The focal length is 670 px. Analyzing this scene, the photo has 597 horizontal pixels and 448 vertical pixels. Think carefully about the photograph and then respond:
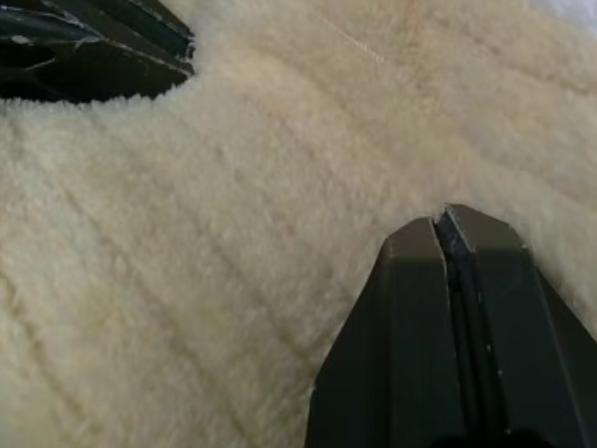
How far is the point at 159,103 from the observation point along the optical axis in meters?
0.114

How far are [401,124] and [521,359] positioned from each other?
0.156 ft

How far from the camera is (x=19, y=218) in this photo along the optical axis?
96 mm

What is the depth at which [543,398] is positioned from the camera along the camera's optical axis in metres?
0.059

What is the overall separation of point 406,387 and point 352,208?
0.125 feet

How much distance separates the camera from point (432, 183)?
0.094m

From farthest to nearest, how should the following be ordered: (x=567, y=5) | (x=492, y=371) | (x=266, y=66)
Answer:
(x=266, y=66) > (x=567, y=5) > (x=492, y=371)

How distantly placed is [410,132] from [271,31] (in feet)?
0.111

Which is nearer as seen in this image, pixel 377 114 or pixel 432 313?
pixel 432 313

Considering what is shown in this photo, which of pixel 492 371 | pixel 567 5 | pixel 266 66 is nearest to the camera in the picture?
pixel 492 371

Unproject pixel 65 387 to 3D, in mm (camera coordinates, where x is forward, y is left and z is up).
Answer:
(80, 26, -19)

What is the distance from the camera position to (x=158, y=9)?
0.392ft

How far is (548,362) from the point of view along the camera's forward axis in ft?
0.204

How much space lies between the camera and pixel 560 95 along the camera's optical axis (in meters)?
0.087

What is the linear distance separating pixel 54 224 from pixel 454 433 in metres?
0.063

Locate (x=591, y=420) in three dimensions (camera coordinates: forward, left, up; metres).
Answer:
(0.059, -0.027, -0.018)

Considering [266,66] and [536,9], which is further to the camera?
[266,66]

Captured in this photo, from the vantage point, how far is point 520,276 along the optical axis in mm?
68

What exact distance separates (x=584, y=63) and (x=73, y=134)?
77mm

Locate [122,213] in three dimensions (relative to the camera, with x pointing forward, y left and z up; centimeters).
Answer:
(9.8, 2.4, 0.2)

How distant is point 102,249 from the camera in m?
0.093

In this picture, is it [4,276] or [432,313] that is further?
[4,276]
